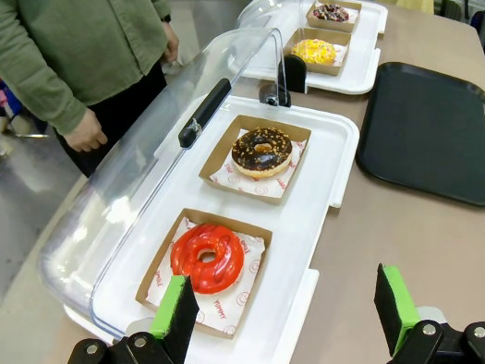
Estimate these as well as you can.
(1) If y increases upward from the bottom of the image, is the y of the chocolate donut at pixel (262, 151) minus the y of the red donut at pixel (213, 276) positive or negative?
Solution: Positive.
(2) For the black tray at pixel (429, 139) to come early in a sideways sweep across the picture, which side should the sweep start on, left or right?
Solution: Right.
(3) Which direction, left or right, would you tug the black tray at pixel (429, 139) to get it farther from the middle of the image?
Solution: Right.
